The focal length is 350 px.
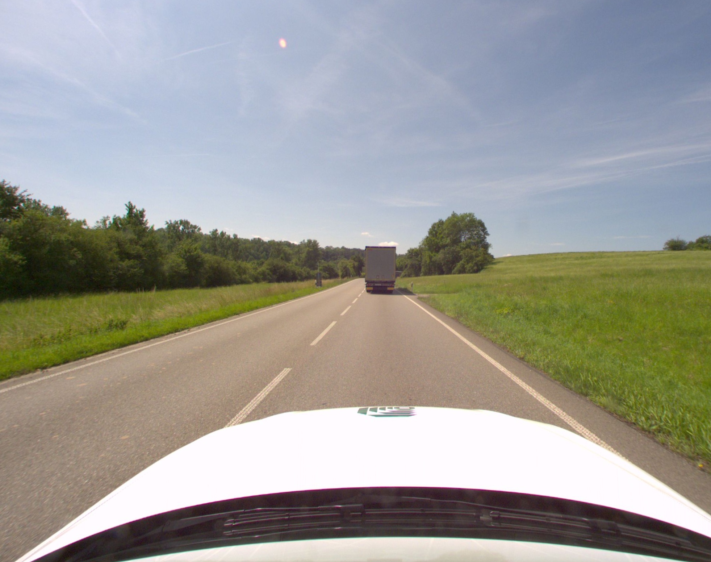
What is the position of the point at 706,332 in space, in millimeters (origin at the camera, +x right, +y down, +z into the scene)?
(8717, 1268, 8083)

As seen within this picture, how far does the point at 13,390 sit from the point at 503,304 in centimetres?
1507

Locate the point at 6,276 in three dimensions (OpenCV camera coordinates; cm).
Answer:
(-2495, -35, 2736)

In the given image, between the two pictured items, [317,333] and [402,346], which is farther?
[317,333]

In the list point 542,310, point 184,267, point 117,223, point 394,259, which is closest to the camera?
point 542,310

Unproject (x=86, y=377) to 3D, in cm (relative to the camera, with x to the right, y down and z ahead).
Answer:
(-414, 147, 583)

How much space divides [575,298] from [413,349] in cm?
1057

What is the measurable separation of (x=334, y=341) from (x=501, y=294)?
14239 millimetres

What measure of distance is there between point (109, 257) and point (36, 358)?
36760 mm

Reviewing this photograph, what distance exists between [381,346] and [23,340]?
7.80 m

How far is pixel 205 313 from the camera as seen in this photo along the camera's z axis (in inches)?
543

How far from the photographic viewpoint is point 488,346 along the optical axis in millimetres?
7387

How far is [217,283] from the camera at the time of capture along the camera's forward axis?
69666mm

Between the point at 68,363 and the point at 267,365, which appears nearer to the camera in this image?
the point at 267,365

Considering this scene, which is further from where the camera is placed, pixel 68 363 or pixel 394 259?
pixel 394 259

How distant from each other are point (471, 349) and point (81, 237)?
42.0m

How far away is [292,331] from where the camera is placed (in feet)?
32.7

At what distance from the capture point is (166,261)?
53029mm

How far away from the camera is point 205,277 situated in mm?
61617

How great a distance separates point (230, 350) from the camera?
7467 mm

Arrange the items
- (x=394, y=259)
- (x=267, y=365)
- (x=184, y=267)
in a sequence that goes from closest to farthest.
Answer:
(x=267, y=365), (x=394, y=259), (x=184, y=267)

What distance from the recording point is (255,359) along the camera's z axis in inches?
262

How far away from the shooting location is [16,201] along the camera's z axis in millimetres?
31247
